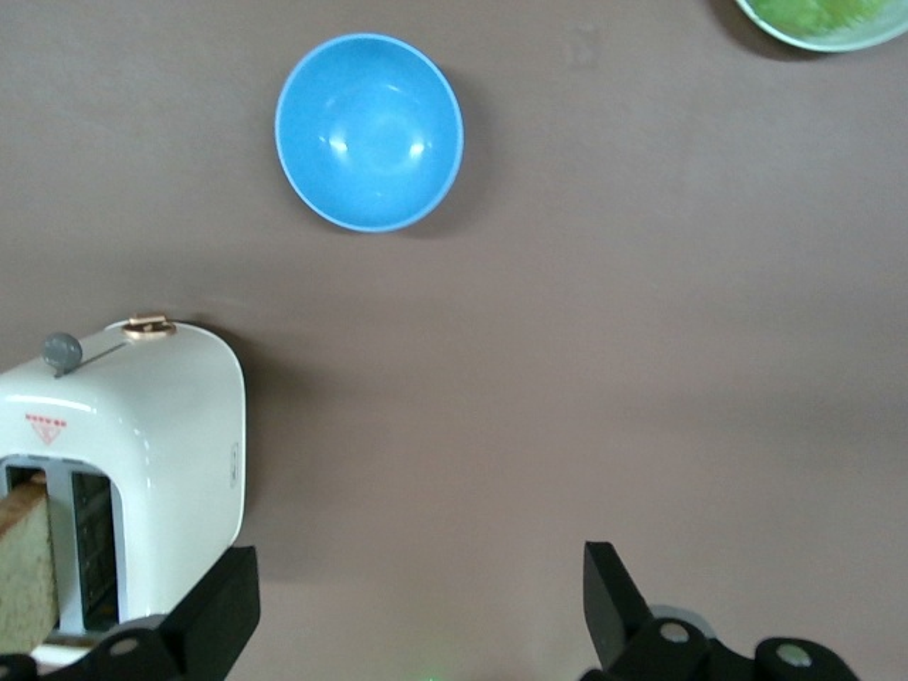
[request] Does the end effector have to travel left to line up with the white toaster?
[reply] yep
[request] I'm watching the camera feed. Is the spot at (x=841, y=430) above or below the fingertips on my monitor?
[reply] In the image, the spot at (x=841, y=430) is above the fingertips.
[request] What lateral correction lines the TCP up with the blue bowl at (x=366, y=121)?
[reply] Something like 0.063m to the left.
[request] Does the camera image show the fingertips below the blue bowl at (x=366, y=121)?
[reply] Yep.
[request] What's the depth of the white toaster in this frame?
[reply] Approximately 0.355m.
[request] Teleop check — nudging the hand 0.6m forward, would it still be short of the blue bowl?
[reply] nope
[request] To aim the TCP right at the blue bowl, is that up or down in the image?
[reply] Looks like up.
